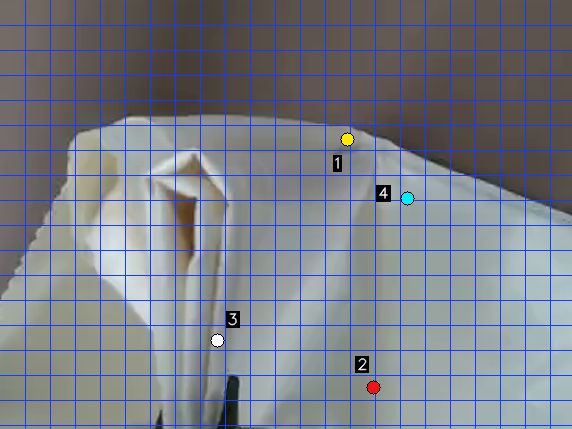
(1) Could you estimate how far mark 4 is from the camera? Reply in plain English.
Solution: Depth: 276 mm.
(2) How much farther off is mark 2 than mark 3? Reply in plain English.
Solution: Around 140 mm, I think.
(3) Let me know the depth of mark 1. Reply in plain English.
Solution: That's 281 mm.
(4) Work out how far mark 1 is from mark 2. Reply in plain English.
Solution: 126 mm
